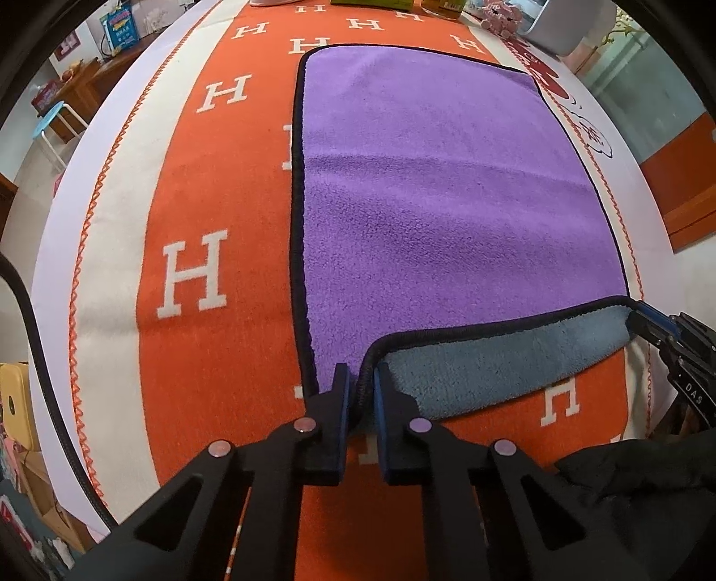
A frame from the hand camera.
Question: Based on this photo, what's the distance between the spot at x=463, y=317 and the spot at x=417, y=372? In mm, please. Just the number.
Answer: 42

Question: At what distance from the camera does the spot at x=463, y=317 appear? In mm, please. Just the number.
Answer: 143

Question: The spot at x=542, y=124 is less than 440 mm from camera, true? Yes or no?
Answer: yes

